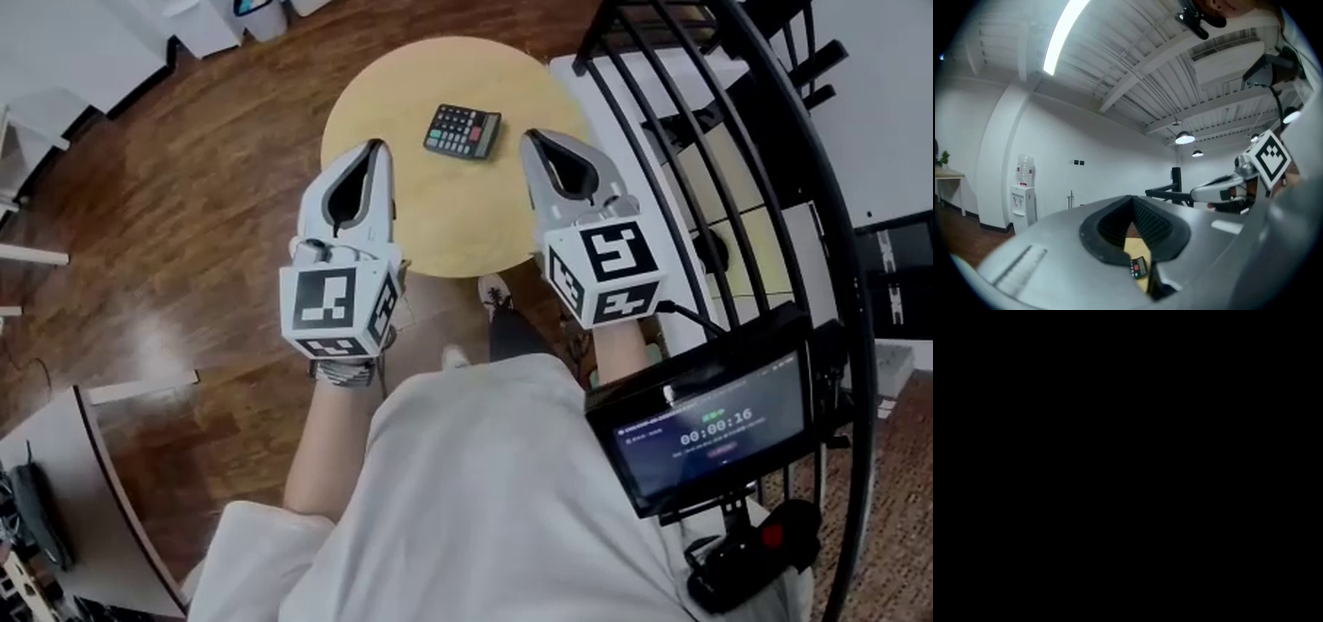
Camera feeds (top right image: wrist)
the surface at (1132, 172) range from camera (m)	2.51
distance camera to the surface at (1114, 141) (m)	2.25
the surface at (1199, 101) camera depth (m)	1.80
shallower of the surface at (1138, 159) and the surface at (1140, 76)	surface at (1140, 76)
